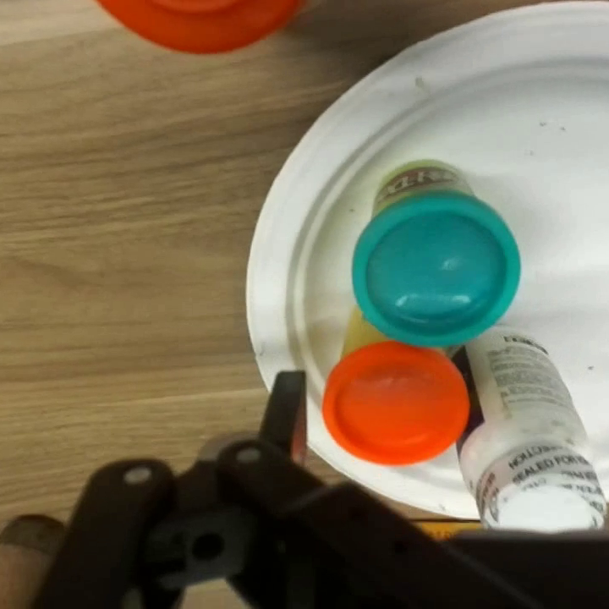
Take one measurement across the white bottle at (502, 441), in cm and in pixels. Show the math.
Physical size ≈ 4.3 cm
Edges: (459, 455), (580, 418)
Size in pixels = √((580 - 459)² + (455 - 418)²) = 127 px
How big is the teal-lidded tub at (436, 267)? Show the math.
Physical size ≈ 5.1 cm
Edges: (377, 329), (485, 203)
Size in pixels = √((485 - 377)² + (329 - 203)²) = 166 px
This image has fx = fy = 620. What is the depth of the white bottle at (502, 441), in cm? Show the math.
Depth = focal length × physical size / size in pixels = 620 × 4.3 / 127 = 21.0 cm
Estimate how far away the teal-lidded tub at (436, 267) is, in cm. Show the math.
Depth = focal length × physical size / size in pixels = 620 × 5.1 / 166 = 19.0 cm
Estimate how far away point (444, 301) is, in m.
0.19
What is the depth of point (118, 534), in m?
0.09
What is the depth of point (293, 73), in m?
0.21
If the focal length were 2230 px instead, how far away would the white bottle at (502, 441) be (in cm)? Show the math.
Depth = focal length × physical size / size in pixels = 2230 × 4.3 / 127 = 75.5 cm
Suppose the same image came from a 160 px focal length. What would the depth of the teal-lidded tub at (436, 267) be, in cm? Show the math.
Depth = focal length × physical size / size in pixels = 160 × 5.1 / 166 = 4.9 cm
